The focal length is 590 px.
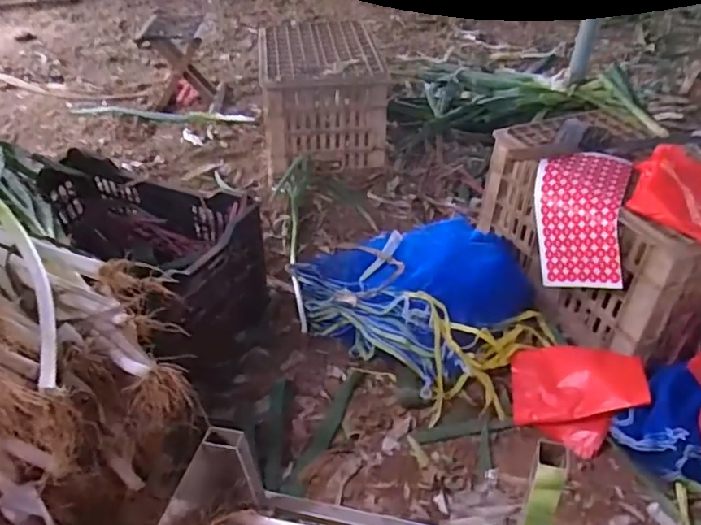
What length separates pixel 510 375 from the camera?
3.484 ft

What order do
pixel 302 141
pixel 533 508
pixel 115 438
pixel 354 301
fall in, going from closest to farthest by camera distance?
1. pixel 533 508
2. pixel 115 438
3. pixel 354 301
4. pixel 302 141

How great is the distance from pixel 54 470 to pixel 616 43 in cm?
265.7

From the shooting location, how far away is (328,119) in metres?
1.55

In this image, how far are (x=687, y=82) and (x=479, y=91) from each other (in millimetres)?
830

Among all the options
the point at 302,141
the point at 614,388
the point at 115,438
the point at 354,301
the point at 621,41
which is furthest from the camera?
the point at 621,41

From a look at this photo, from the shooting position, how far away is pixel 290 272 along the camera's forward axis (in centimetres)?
133.0

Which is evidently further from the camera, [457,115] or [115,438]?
[457,115]

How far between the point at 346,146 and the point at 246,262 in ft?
1.92

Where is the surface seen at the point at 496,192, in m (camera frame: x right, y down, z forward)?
(0.322, -0.155, 1.303)

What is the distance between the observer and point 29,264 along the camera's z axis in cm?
80.3

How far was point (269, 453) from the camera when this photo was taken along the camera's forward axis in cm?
101.2

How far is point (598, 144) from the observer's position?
1181 mm

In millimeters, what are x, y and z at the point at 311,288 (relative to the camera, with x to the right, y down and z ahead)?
(-86, 56, 1289)

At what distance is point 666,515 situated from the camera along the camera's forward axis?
2.932ft

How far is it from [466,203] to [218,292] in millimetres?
730

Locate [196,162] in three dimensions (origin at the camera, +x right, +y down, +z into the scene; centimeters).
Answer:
(-45.2, -29.2, 173.3)

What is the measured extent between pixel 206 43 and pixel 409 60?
84.9 centimetres

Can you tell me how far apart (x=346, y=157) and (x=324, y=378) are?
71.0 cm

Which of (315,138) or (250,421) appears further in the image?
(315,138)

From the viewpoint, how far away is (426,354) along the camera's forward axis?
1.05m

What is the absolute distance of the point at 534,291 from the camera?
122.7 centimetres

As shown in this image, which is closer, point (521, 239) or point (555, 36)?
point (521, 239)
